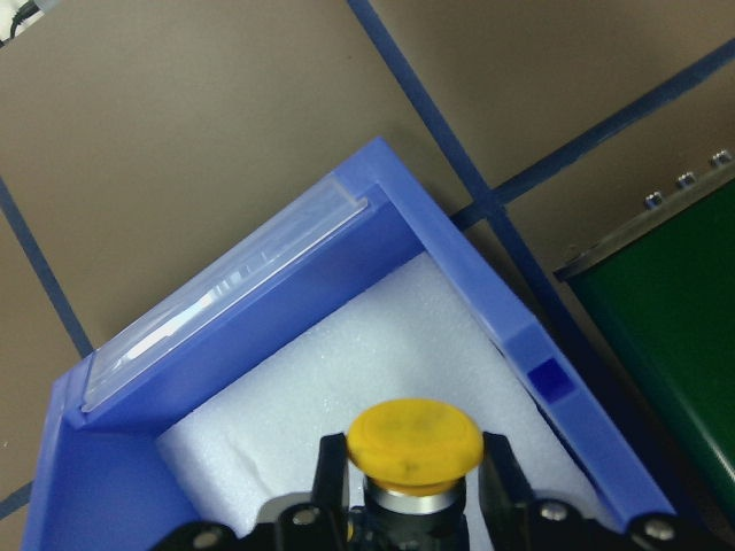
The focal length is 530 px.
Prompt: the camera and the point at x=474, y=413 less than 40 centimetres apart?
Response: yep

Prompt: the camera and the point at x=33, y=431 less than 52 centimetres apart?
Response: yep

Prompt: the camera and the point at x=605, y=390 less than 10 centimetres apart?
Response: nope

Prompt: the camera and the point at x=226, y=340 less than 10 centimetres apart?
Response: nope

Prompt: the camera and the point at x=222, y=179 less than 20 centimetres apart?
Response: nope

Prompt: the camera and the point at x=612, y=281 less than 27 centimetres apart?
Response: yep

